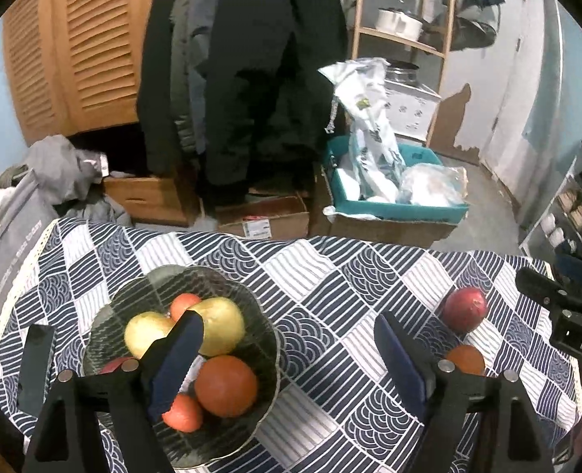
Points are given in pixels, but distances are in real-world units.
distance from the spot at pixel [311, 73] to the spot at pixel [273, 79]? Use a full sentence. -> The real-world distance between the spot at pixel [311, 73] and the spot at pixel [273, 79] is approximately 8.6cm.
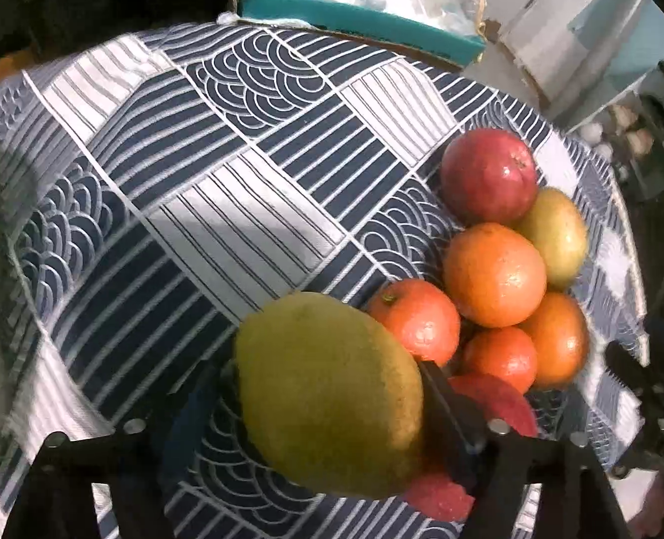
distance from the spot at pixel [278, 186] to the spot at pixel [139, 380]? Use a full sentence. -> The real-world distance between the spot at pixel [278, 186] and the spot at pixel [139, 380] is approximately 11.5cm.
